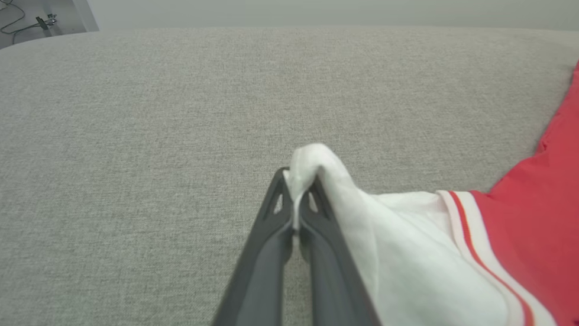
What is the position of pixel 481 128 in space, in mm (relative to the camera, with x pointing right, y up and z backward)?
(146, 27, -218)

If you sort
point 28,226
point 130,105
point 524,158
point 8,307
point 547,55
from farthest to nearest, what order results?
point 547,55
point 130,105
point 524,158
point 28,226
point 8,307

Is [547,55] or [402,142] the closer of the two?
[402,142]

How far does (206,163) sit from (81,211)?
0.252ft

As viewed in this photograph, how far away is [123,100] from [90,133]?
1.61 inches

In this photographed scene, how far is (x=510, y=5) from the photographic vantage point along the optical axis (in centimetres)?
54.8

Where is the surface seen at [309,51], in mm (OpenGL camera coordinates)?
(20, 117, -298)

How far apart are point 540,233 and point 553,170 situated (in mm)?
57

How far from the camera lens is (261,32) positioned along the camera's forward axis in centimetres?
34.1

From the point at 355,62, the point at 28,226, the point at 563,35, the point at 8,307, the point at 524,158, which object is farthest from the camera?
the point at 563,35

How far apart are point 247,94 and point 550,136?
23.2 centimetres

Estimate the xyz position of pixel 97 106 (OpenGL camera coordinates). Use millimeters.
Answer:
(-157, 46, -227)

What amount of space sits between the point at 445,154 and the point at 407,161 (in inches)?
1.13

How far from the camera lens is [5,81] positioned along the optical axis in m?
0.26

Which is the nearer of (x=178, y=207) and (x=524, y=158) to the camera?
(x=178, y=207)

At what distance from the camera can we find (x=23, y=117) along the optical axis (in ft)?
0.72

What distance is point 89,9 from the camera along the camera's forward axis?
540 millimetres

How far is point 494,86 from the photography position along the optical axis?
0.848 feet

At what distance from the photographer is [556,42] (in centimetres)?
36.0

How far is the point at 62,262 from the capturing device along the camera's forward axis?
5.73 inches

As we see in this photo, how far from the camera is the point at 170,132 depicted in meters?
0.21

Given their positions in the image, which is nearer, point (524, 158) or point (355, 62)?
point (524, 158)

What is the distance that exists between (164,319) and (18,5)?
1981 mm
